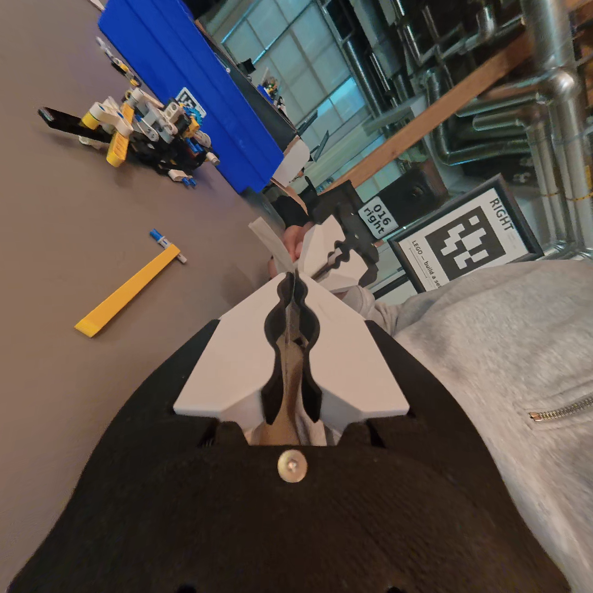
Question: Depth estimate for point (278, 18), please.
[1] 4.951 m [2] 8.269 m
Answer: [1]

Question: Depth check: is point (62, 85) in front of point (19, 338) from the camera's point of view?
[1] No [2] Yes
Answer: [1]

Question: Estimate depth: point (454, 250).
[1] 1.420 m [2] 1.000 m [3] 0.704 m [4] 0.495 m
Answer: [3]

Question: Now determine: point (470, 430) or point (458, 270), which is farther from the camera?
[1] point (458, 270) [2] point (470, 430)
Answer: [1]

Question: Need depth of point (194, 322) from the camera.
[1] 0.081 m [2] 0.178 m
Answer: [2]

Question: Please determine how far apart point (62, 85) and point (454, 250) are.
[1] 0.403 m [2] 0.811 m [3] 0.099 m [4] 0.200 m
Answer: [2]

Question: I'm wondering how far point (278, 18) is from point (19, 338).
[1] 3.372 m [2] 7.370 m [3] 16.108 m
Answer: [2]

